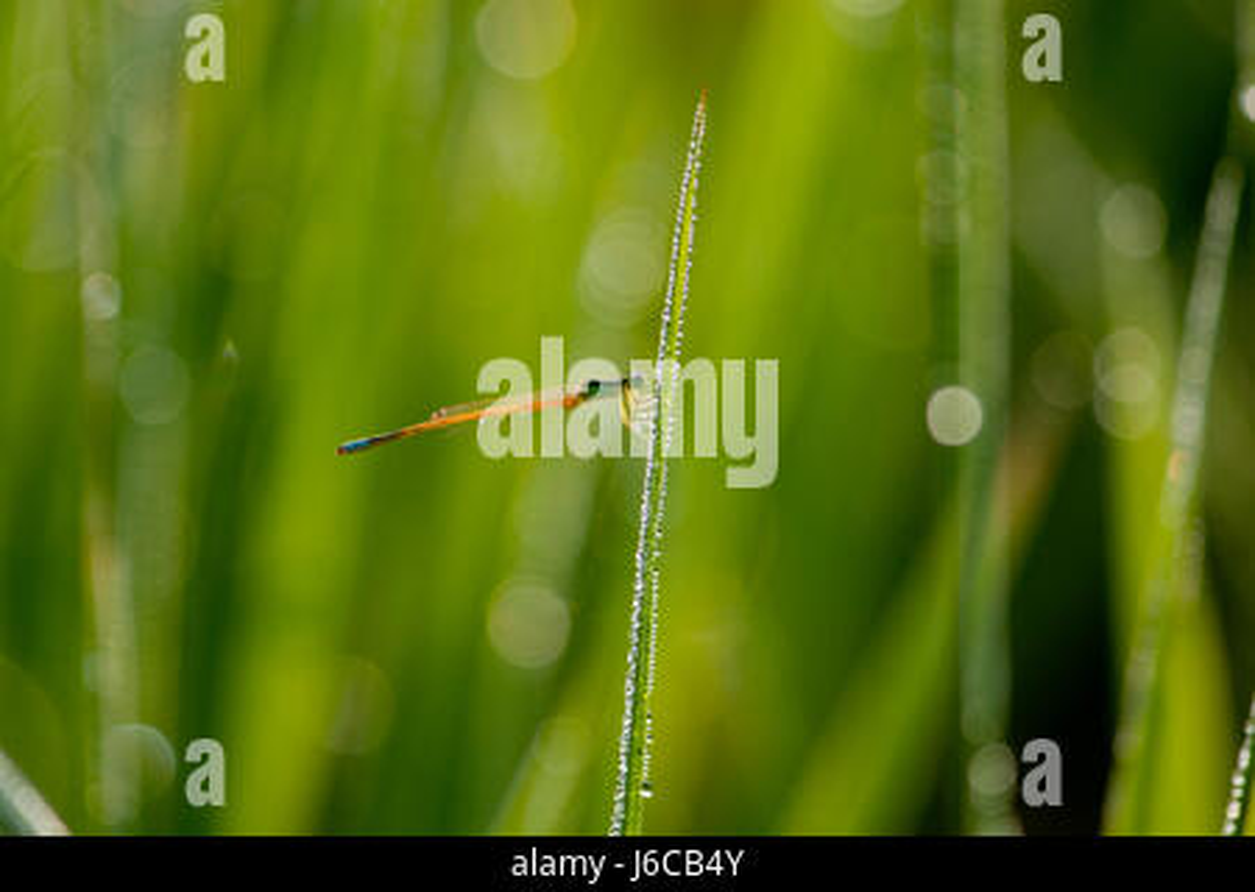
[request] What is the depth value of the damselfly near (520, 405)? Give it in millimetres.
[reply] 187
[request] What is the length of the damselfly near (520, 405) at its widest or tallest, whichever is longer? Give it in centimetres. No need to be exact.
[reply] 3
